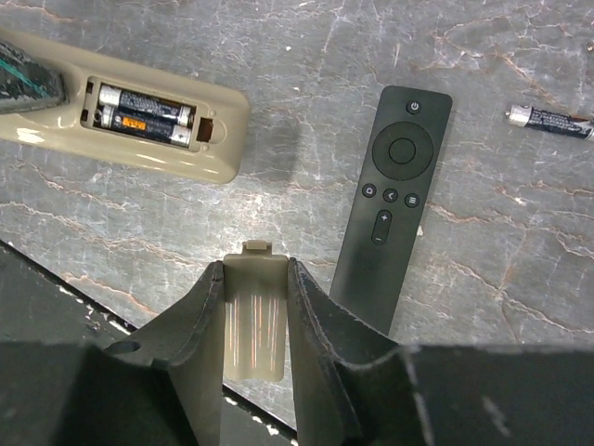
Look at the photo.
Operator: Range to the point at (456,276)? I need it in centimetres. A rough figure will do. Don't use digits.
Robot: Twenty-four centimetres
Operator: Range to the point at (76,163)? I need it in centimetres. A rough figure will do. Don't use digits.
Robot: Twenty-nine centimetres
Operator: Range to the point at (524,286)? I need it in centimetres. A rough figure will do. Don't use digits.
Robot: Twenty-three centimetres
Operator: Range to the point at (177,105)? I need it in centimetres. A rough figure will do. Don't use digits.
Robot: Nineteen centimetres
Operator: Range to the point at (342,30)? I need it in centimetres. A rough figure will do. Don't use digits.
Robot: Twenty-four centimetres
